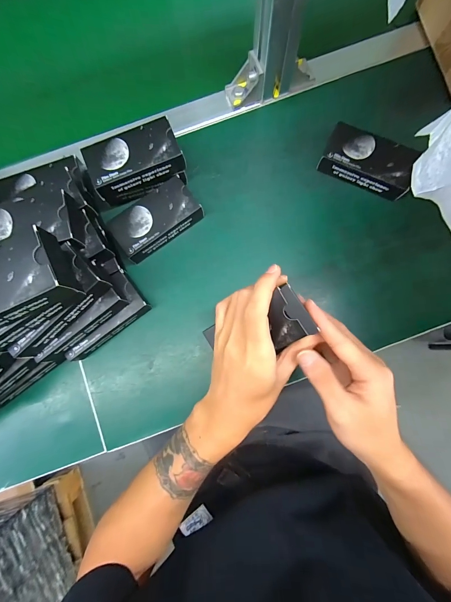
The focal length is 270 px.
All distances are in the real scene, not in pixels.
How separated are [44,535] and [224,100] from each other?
1.190m

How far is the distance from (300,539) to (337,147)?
449mm

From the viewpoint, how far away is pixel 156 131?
0.976 ft

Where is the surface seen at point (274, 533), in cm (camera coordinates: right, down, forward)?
(5.6, 26.6, 30.4)

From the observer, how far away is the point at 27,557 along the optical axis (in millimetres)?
723

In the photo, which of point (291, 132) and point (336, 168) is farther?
point (291, 132)

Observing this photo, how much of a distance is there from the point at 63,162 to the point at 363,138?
365 millimetres

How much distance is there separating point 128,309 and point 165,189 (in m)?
0.148

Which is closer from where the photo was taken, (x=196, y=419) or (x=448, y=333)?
(x=196, y=419)

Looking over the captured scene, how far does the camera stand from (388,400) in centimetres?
21.8

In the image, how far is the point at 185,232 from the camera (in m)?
0.328

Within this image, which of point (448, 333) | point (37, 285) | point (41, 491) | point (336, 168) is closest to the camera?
point (37, 285)

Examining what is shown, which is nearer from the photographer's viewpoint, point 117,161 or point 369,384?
point 369,384

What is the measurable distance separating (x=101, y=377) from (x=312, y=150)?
388 mm

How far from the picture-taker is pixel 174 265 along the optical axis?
32.4cm

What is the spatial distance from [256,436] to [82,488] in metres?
0.883

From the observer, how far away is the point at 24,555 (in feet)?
2.360

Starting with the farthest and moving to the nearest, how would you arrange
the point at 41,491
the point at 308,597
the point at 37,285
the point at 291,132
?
the point at 41,491 > the point at 291,132 > the point at 308,597 > the point at 37,285

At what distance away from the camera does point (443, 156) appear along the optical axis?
0.512ft

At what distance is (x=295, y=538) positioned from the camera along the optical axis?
293 mm

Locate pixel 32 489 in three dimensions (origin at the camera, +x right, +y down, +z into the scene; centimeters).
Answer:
(-62.9, 61.6, 86.6)

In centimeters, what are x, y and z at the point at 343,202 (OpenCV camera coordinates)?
(14.5, -12.2, 32.7)

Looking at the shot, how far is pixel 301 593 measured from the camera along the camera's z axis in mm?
242
